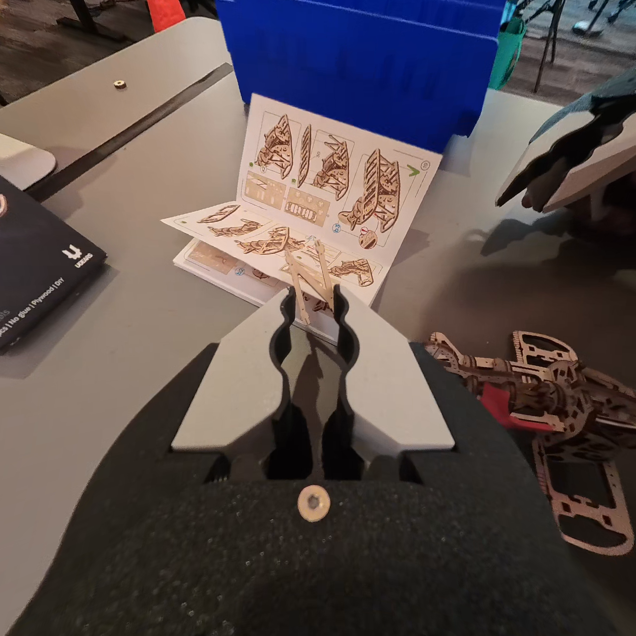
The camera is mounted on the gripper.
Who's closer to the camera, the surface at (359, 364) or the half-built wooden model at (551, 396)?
The surface at (359, 364)
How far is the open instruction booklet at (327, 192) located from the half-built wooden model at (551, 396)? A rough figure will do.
0.21 metres
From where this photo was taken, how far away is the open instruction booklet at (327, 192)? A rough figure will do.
0.23 metres
